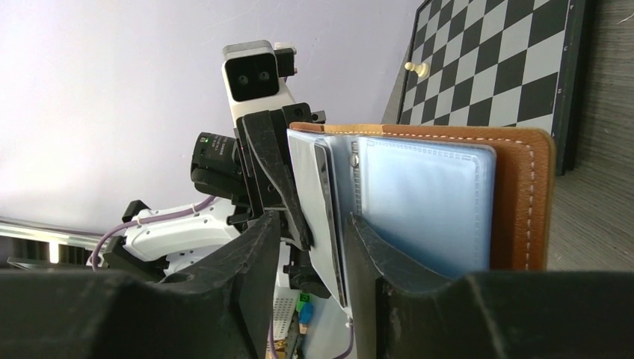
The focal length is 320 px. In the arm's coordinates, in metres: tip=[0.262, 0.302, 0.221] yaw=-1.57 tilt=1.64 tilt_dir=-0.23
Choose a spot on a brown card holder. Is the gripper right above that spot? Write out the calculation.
Brown card holder: at (522, 145)
Spot straight below the gripper: (620, 292)
Offset right in the picture ≈ 0.075 m, ignoring height (the point only appears left of the landing spot because of the viewpoint)
Offset up in the picture ≈ -0.035 m, ignoring height (the point only appears above the landing spot because of the viewpoint)
Picture right, in the arm's axes = (cos(yaw), sin(yaw)) = (cos(-1.57), sin(-1.57)) = (0.001, -1.000)
Picture up, in the arm's axes = (-sin(yaw), cos(yaw)) = (1.000, 0.001)
Move = offset right * picture right + offset up * picture up = 0.075 * (0.001, -1.000) + (-0.035) * (1.000, 0.001) = (-0.035, -0.075) m
Target = tip + move = (0.262, 0.302) + (-0.035, -0.075) = (0.227, 0.227) m
Length of the move = sqrt((-0.035)^2 + (-0.075)^2) = 0.083 m
Lined up (within 0.02 m)? 0.083 >= 0.02, so no
